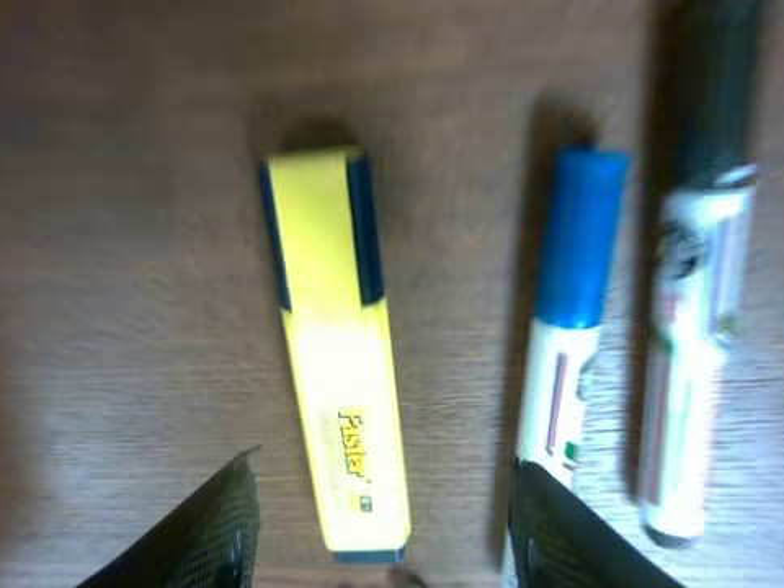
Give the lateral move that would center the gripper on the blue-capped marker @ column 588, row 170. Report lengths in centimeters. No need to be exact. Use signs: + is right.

4

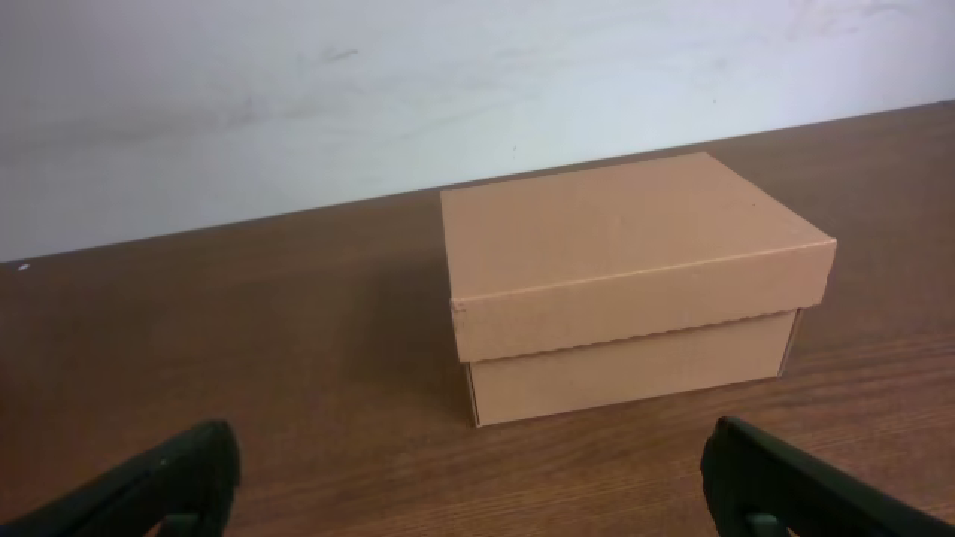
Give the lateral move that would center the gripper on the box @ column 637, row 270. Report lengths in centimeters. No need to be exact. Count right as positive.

8

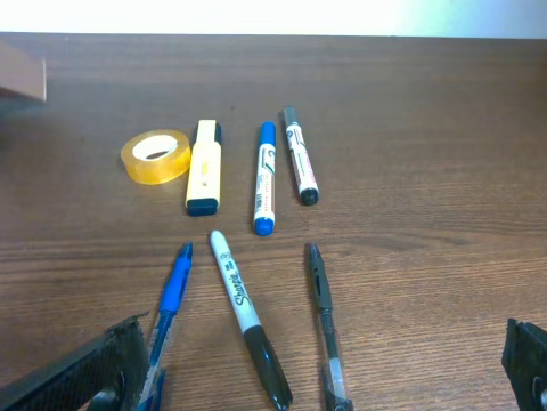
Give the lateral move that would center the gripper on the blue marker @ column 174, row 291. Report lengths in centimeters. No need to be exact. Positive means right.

-10

